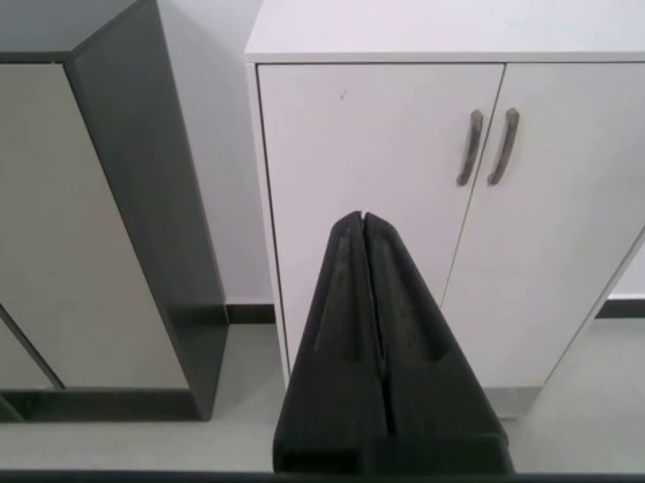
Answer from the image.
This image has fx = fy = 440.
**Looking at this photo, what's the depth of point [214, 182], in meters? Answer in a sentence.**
From the lens, point [214, 182] is about 0.844 meters away.

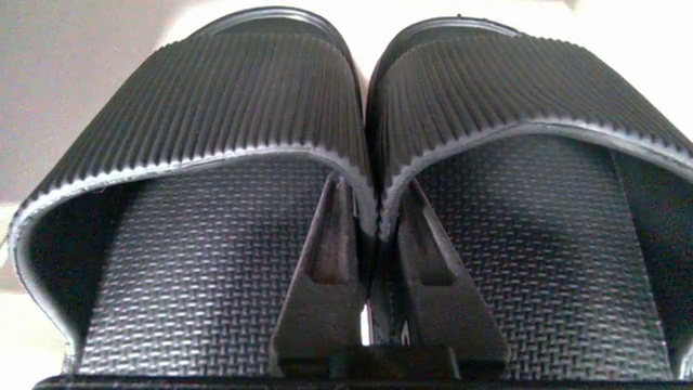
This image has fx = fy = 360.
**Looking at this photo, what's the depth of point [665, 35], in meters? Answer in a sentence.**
From the lens, point [665, 35] is about 0.260 meters away.

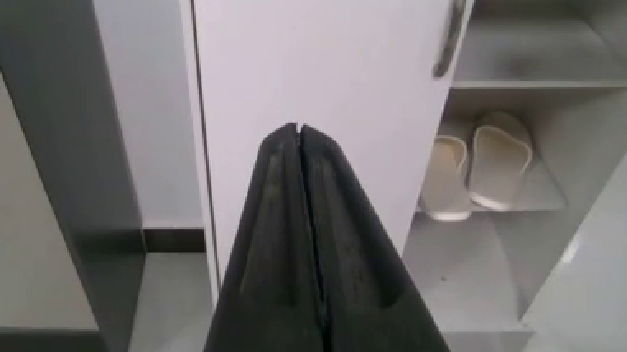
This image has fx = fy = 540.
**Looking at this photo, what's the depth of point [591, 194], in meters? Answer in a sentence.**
From the lens, point [591, 194] is about 0.686 meters away.

